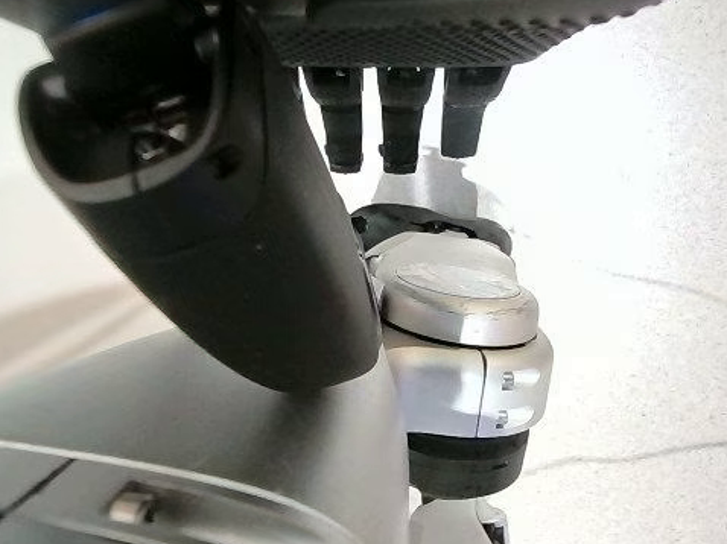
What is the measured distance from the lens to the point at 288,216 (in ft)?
0.215

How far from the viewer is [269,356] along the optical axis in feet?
0.289

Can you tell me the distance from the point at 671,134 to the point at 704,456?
0.455m

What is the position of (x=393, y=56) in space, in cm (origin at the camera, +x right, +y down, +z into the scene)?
(0.5, -3.9, 8.1)

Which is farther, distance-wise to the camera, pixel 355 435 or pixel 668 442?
pixel 668 442

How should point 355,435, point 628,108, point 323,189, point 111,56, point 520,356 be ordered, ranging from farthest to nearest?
point 628,108
point 520,356
point 355,435
point 323,189
point 111,56

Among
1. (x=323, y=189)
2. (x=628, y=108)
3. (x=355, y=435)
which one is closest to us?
(x=323, y=189)

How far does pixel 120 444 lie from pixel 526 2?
10.4 cm

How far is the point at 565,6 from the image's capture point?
0.063 meters

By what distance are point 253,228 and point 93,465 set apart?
0.190 ft

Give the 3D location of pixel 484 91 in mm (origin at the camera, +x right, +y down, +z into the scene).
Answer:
(37, -57, 141)

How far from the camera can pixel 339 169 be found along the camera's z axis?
18.6 cm

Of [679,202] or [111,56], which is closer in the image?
[111,56]

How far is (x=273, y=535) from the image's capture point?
76 mm

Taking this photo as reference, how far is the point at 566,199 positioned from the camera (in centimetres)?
60.3

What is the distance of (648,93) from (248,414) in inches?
25.96

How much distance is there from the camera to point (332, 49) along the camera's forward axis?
76 millimetres

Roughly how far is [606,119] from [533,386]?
1.637 ft

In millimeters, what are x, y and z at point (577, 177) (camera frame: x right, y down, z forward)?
(277, -125, 597)

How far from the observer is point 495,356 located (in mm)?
214

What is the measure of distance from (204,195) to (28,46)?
1.423 ft

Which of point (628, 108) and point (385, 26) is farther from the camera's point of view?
point (628, 108)

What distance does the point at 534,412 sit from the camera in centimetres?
22.6
